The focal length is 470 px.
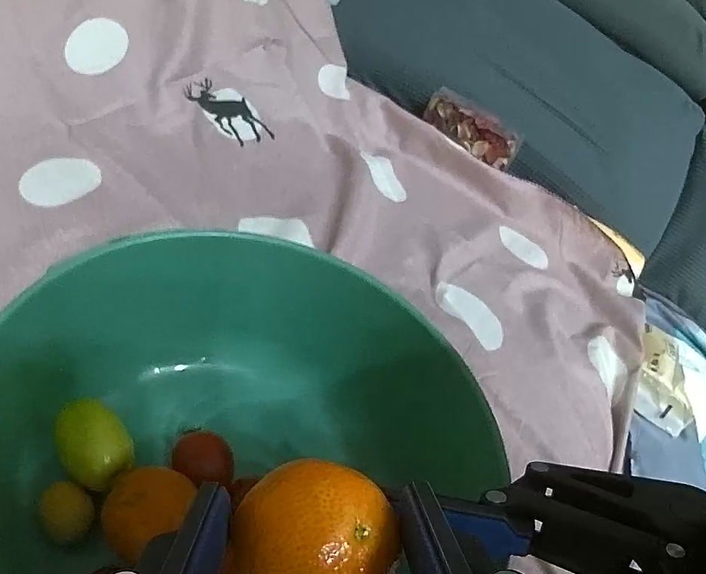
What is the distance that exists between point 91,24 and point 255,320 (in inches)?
15.87

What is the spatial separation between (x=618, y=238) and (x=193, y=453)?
0.568 meters

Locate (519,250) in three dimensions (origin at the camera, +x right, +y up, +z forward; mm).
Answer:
(191, 47, 513)

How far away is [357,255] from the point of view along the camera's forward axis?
14.17 inches

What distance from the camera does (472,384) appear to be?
0.601 ft

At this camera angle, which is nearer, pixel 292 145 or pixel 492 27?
pixel 292 145

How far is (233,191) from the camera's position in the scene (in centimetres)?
37.3

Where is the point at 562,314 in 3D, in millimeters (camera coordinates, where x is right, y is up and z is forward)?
(213, -21, 439)

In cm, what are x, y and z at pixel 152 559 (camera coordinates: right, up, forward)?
(-4.1, -5.4, 7.6)

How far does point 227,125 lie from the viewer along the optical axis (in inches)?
16.98

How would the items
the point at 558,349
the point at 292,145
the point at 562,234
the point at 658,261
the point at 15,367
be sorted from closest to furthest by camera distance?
1. the point at 15,367
2. the point at 558,349
3. the point at 292,145
4. the point at 562,234
5. the point at 658,261

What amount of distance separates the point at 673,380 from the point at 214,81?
56.8 cm

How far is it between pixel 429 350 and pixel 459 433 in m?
0.038

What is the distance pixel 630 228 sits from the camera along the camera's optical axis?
576 millimetres

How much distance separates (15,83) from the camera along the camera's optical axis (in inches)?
13.33

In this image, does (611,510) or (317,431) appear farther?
(317,431)

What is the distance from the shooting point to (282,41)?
50.0 centimetres

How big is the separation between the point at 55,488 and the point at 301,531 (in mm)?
127

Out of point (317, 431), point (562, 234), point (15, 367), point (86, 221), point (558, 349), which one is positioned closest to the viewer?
point (15, 367)

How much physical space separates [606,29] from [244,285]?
29.81 inches

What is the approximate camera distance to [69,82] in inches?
14.57

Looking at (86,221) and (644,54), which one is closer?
(86,221)

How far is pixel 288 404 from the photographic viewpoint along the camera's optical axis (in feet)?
0.764
